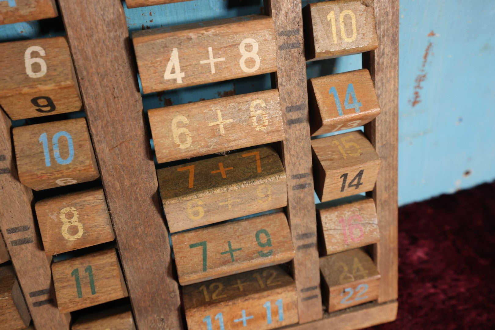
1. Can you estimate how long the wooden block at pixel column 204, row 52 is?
3.7 inches
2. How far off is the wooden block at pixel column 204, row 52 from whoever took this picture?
15.2 inches
